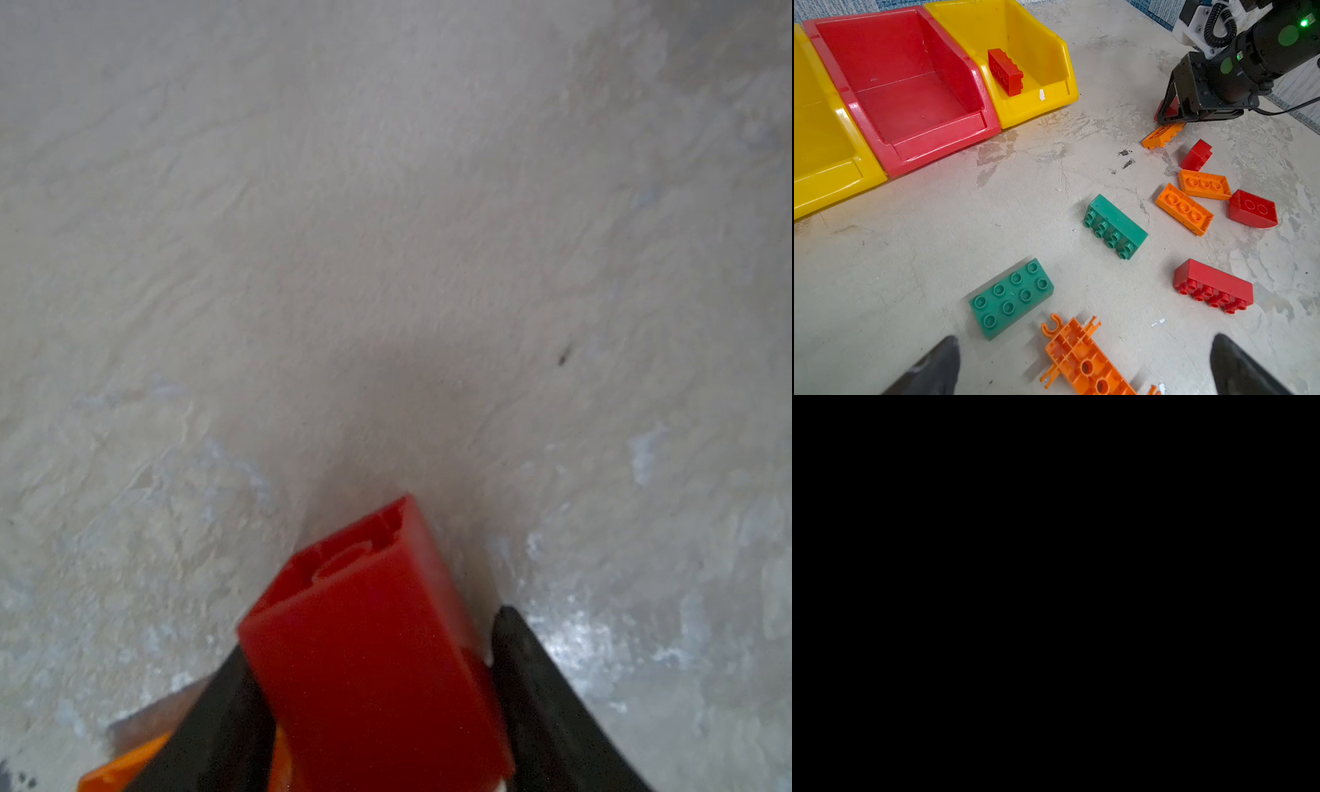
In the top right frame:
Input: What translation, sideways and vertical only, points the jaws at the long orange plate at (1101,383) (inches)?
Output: right 0.6, down 4.7
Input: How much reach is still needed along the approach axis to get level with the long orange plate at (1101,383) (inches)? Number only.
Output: 2.2
